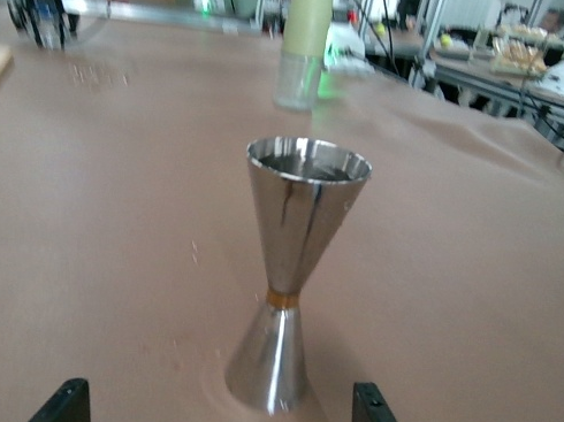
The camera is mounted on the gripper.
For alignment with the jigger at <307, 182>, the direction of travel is right.
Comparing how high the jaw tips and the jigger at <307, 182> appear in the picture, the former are lower.
